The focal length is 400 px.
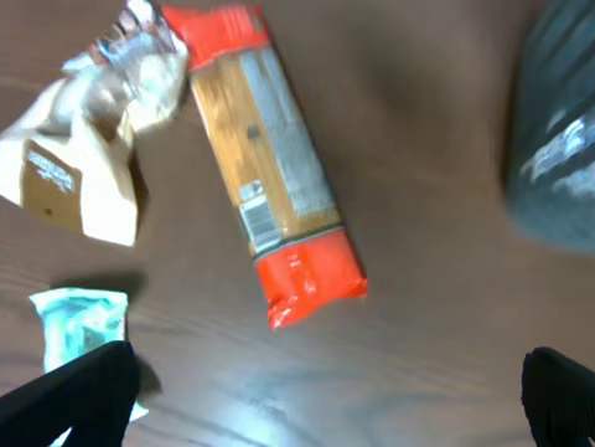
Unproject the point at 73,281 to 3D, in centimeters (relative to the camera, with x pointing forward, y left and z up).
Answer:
(37.5, 20.0, -5.2)

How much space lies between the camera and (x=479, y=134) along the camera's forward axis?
1.259ft

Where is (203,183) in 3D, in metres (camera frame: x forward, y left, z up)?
(0.386, 0.087, 0.038)

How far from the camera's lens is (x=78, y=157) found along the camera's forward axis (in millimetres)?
341

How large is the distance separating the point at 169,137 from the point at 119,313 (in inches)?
6.57

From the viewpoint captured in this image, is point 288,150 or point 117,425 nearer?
point 117,425

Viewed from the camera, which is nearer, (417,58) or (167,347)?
(167,347)

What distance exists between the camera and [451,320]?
1.166 ft

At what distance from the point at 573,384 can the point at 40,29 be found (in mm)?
516

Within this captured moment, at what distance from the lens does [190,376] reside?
357 millimetres

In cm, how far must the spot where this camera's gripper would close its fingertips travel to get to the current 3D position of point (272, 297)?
25.7

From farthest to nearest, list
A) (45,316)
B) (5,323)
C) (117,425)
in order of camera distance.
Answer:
(5,323), (45,316), (117,425)

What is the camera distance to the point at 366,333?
14.05 inches

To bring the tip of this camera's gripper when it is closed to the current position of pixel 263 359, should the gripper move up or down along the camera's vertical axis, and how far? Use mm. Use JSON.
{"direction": "down", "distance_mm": 85}

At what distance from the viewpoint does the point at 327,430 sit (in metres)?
0.345

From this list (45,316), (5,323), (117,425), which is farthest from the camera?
(5,323)

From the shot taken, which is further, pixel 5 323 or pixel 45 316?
pixel 5 323

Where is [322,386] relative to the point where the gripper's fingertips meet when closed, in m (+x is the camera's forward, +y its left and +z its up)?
(0.256, -0.016, -0.109)

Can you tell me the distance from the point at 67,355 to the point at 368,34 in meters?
0.394

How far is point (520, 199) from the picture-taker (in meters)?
0.343

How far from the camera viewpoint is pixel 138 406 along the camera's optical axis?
34.5 cm

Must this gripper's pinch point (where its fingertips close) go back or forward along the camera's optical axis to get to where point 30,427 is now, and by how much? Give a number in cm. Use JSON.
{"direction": "back", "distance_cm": 2.6}

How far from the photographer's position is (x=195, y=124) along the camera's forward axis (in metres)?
0.397

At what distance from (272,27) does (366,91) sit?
11.7 cm

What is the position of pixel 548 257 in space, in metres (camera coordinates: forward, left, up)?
(0.361, -0.237, -0.032)

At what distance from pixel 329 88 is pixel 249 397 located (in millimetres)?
297

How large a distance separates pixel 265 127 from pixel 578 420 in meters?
0.324
